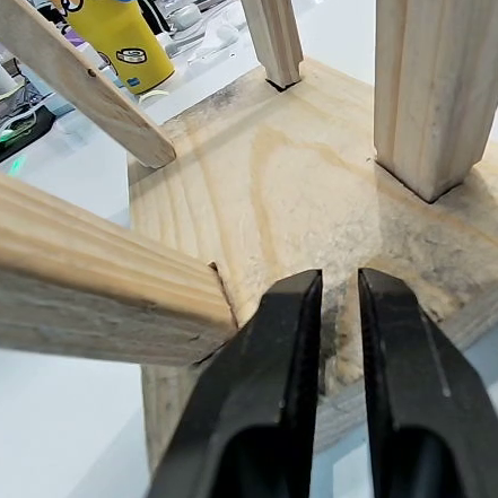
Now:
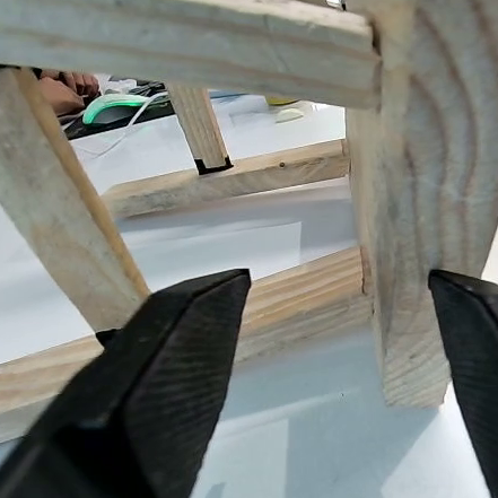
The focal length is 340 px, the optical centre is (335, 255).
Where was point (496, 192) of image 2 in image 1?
moved
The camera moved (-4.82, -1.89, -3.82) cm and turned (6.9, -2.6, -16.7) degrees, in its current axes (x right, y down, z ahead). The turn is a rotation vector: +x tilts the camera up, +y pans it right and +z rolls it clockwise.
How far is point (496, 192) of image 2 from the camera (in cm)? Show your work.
Match in image 1: it moved, so can't triangulate
Depth by eye ≈ 8.2 cm
